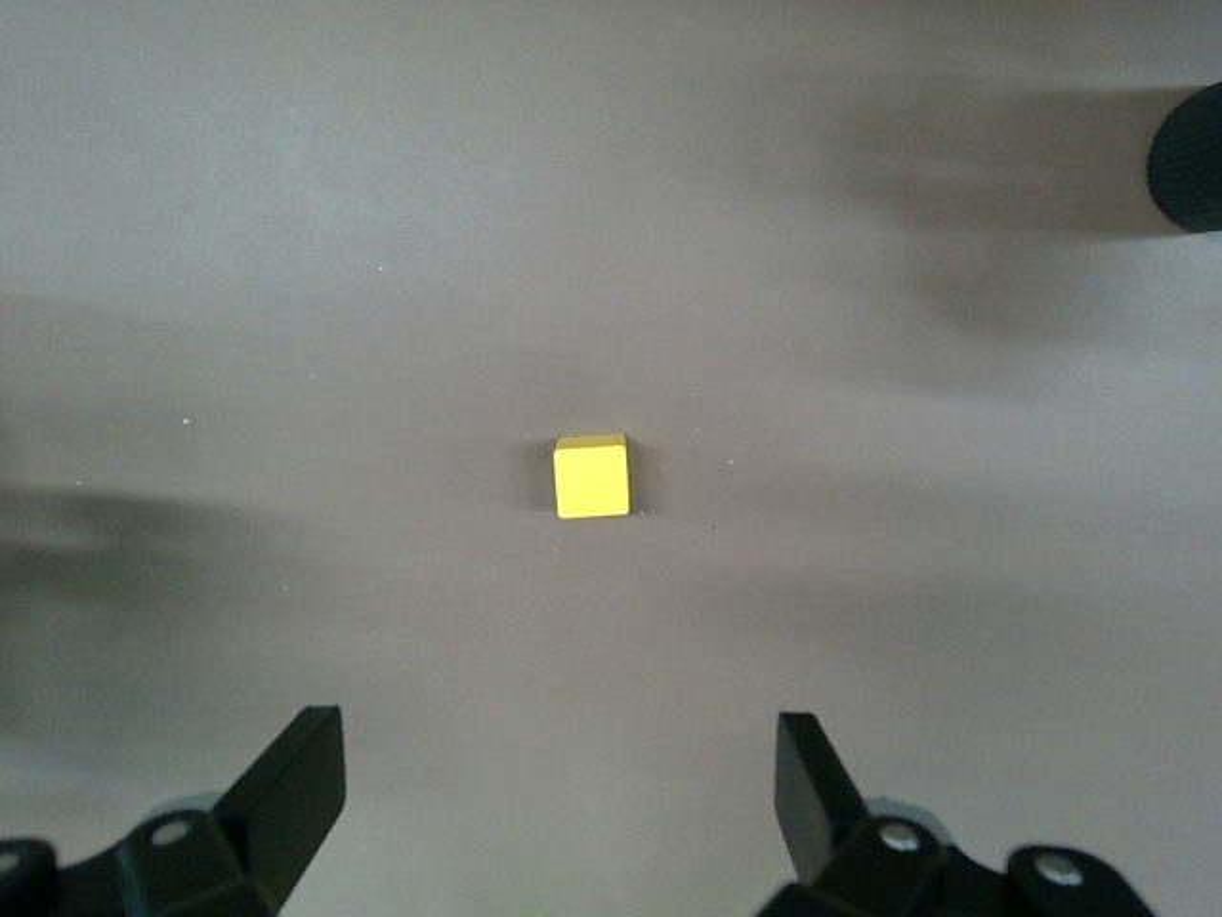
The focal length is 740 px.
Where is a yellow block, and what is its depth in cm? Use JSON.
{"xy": [592, 463], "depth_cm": 50.7}
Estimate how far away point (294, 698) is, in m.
0.60
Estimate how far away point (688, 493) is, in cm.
56.2
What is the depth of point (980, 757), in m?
0.60
